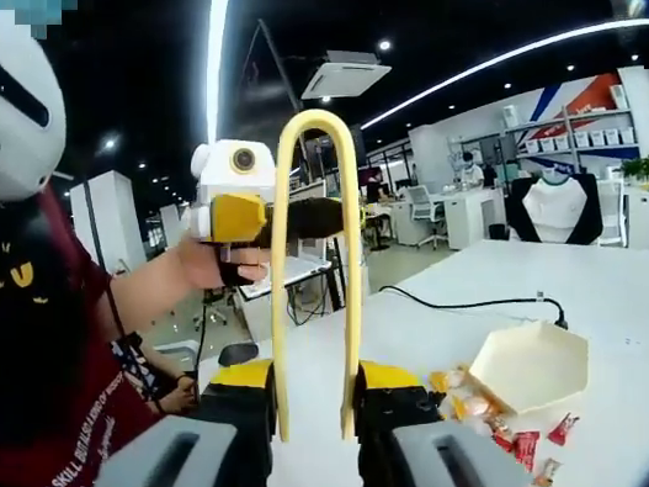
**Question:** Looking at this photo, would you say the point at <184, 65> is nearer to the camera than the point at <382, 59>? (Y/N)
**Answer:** Y

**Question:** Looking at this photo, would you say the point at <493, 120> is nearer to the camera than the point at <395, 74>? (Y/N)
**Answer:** N

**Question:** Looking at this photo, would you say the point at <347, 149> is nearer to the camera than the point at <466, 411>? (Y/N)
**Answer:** Y

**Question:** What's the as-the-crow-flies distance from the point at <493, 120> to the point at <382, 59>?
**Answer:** 2.78 m

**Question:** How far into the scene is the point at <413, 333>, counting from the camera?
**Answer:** 0.50 m

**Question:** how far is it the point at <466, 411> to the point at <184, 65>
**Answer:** 3.24 m

